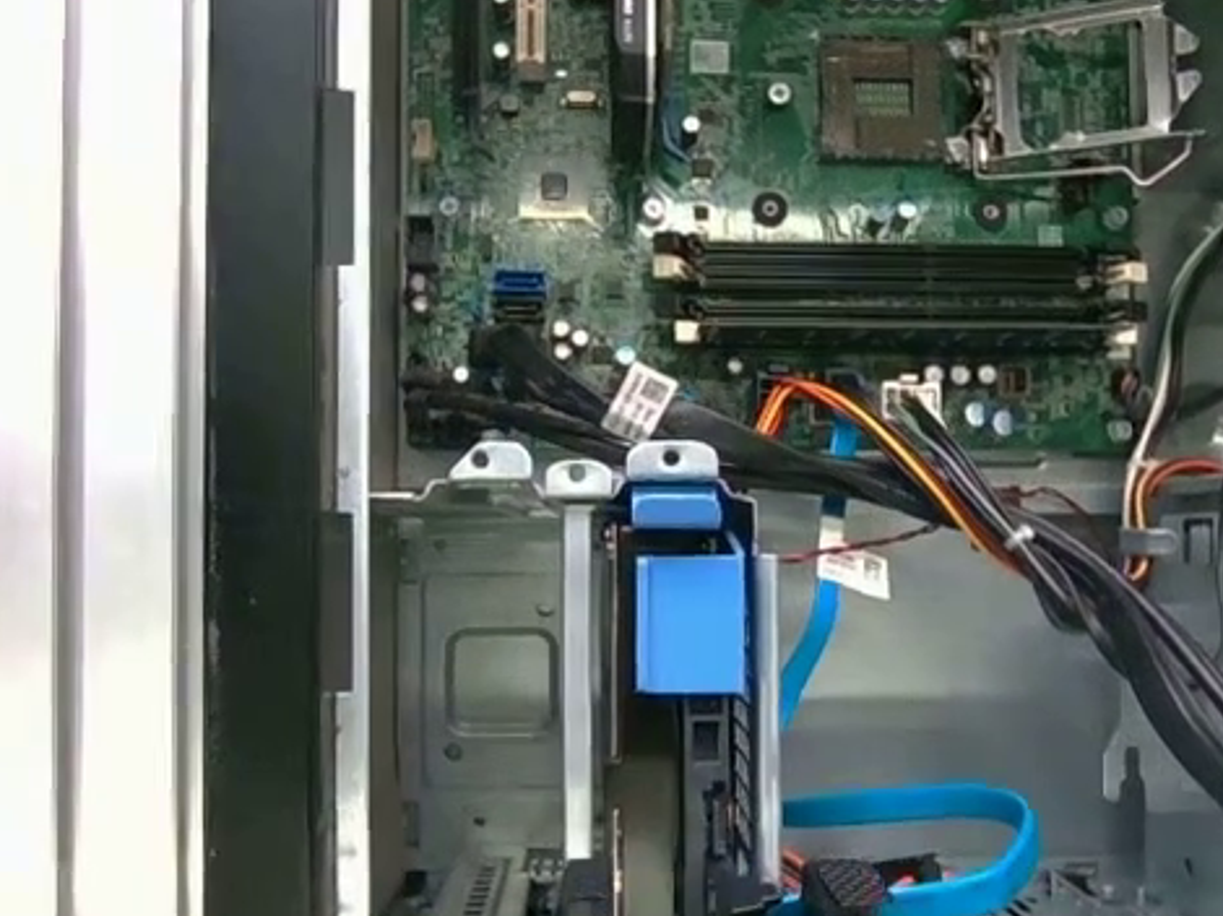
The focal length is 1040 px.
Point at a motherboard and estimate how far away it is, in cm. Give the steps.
Position in the image: (709, 118)
Edges: (409, 163), (1107, 163)
Apparent size = 1107 − 409 = 698 px
True size ≈ 22.9 cm
Depth = focal length × true size ÷ apparent size = 1040 × 22.9 ÷ 698 = 34.1 cm
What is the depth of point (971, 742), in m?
0.36
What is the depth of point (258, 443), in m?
0.18
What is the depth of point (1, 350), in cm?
34.7
